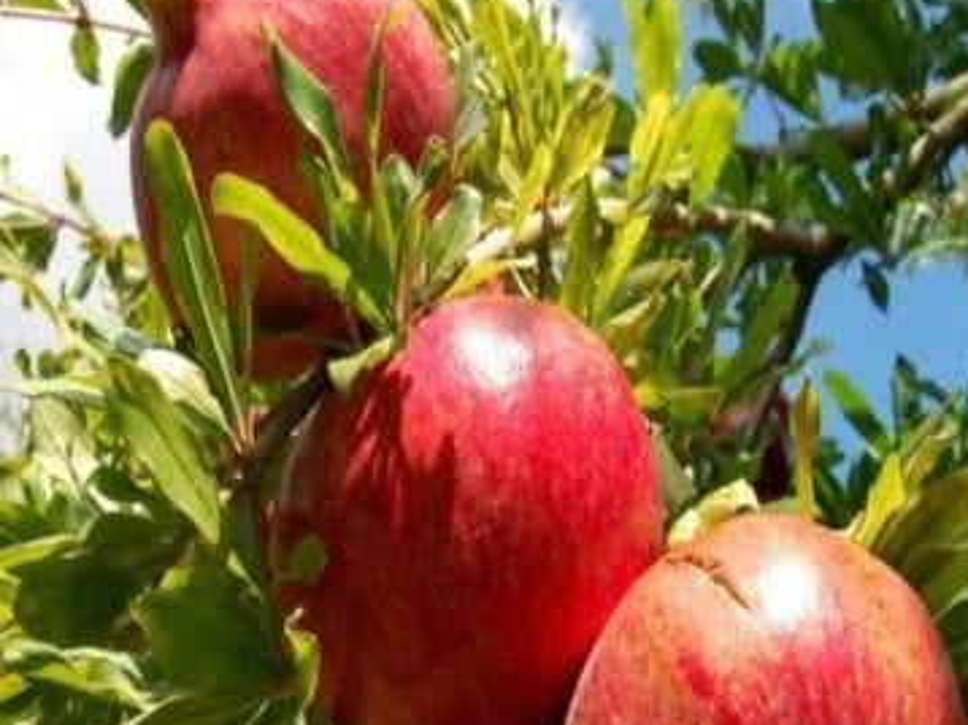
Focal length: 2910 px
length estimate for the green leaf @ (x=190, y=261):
5.5 centimetres
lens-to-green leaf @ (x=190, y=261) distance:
52.0 centimetres
